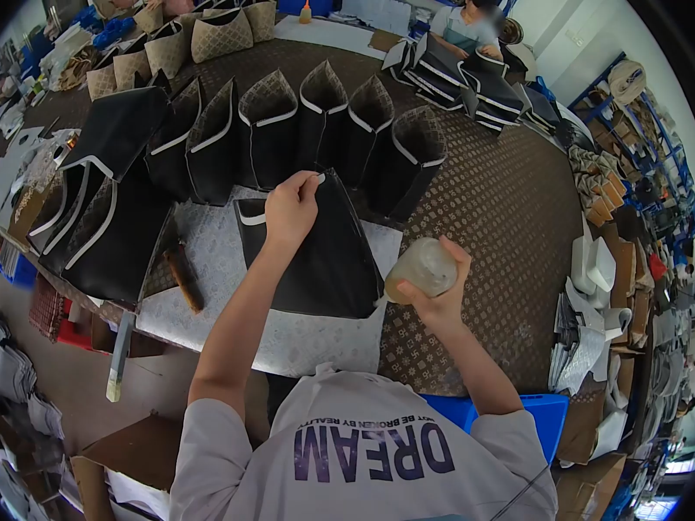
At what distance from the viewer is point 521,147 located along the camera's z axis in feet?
3.690

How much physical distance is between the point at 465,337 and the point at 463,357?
0.031 metres

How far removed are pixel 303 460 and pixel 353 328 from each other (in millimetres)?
452

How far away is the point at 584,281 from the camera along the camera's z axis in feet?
2.791

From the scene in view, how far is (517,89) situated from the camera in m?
1.229

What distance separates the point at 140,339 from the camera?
94.9 cm

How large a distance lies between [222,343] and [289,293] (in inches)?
5.84

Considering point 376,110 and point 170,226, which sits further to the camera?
point 376,110

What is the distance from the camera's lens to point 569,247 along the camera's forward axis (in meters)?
0.987

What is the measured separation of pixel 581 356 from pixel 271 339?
44.30 inches

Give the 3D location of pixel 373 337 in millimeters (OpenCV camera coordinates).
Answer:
(67, 194, 658)

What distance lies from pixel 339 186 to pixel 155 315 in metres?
0.575

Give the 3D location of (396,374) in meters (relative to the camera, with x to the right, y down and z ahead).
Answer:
(0.129, 0.293, 0.641)

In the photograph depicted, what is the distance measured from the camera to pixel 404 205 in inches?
26.94

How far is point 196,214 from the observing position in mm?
662

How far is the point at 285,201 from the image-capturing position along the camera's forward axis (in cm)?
34.2

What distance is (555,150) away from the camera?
1.289 meters

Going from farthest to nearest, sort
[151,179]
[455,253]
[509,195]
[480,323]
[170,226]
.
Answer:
1. [509,195]
2. [480,323]
3. [170,226]
4. [151,179]
5. [455,253]

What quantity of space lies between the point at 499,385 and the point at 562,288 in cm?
89.9

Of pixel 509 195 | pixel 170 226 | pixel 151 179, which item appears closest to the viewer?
pixel 151 179

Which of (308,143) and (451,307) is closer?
(451,307)

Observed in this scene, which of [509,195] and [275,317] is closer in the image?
[275,317]

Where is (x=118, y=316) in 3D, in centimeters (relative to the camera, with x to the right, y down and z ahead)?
(-64.4, 15.2, 53.7)
